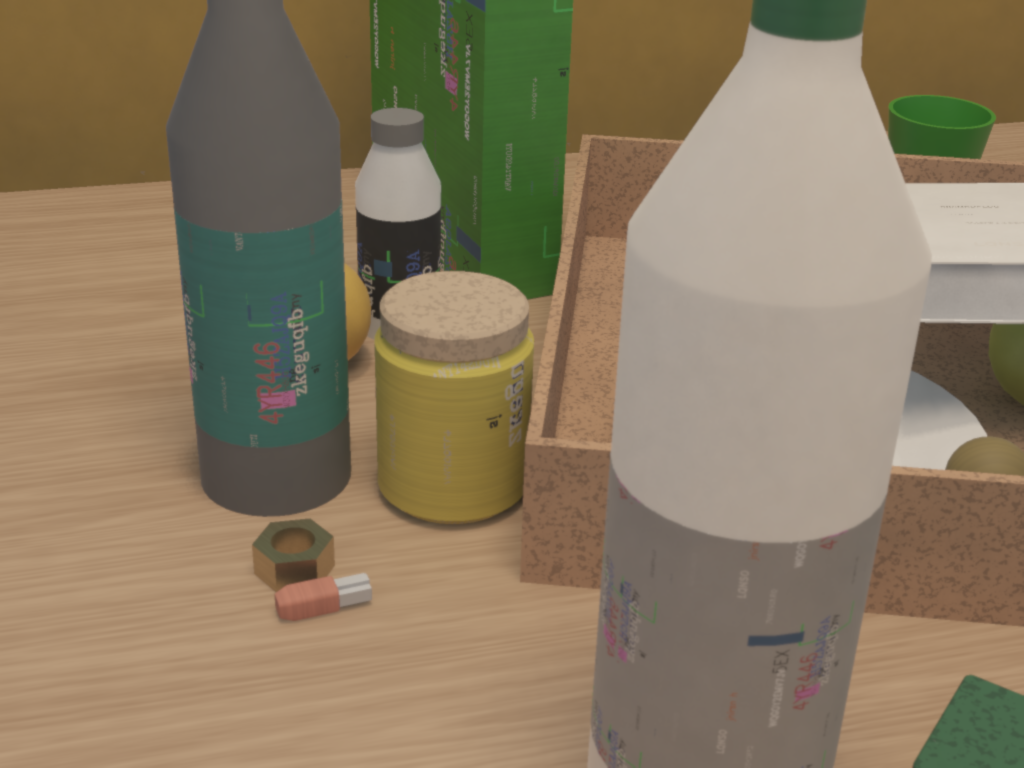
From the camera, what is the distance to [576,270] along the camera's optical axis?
0.862m

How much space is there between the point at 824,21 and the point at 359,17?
0.801m

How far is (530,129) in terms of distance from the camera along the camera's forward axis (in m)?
0.835

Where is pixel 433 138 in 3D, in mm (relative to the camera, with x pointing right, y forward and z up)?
(-51, 897, 158)

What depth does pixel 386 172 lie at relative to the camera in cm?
79.0

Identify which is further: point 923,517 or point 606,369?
point 606,369

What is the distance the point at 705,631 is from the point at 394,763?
6.61 inches

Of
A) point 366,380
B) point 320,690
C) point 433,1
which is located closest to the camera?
point 320,690

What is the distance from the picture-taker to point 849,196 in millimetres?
371

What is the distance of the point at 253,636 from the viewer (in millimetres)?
601

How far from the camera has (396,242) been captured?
0.804 meters

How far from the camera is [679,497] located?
0.411 metres

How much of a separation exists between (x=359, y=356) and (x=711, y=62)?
1.764 ft

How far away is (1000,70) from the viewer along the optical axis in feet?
4.234

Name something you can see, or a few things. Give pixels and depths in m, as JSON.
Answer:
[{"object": "bottle", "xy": [396, 207], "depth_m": 0.793}, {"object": "plug", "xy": [321, 596], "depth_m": 0.608}]

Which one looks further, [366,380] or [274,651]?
[366,380]

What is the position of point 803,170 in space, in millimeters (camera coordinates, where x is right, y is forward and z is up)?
(77, 369, 57)

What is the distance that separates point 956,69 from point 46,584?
0.974 meters
